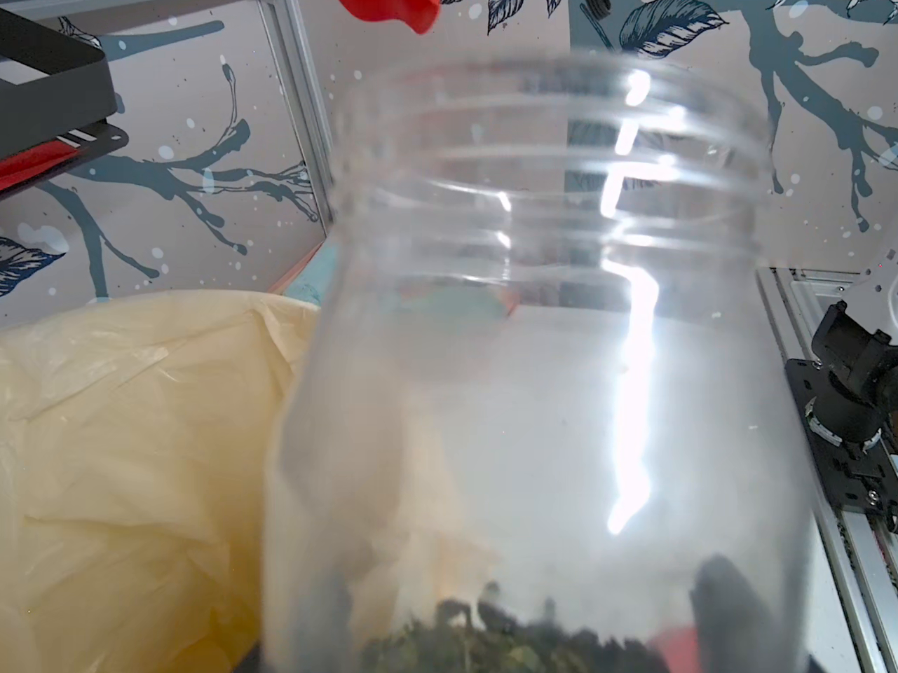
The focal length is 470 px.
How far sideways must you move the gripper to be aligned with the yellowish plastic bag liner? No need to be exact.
Close to 23 cm to the left.
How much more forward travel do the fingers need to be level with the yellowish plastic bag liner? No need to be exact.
Around 12 cm forward.
